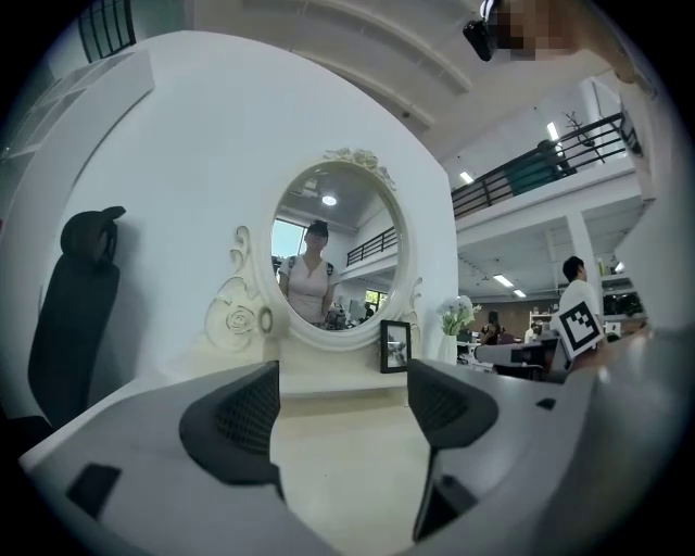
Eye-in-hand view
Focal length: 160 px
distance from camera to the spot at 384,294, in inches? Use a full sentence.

In this image, the depth of the spot at 384,294 is roughly 22.1 in.

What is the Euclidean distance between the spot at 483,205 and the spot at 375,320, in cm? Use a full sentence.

distance from the spot at 483,205 to the spot at 375,320 is roughly 337.9 cm

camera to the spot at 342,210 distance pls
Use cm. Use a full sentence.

Relative to the camera, the spot at 342,210 sits at a depth of 54.5 cm.

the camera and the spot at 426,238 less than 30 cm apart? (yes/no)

no

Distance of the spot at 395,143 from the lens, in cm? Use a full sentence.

From the lens, the spot at 395,143 is about 71.3 cm away.

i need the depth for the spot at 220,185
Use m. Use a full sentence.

The distance between the lens and the spot at 220,185 is 0.364 m.

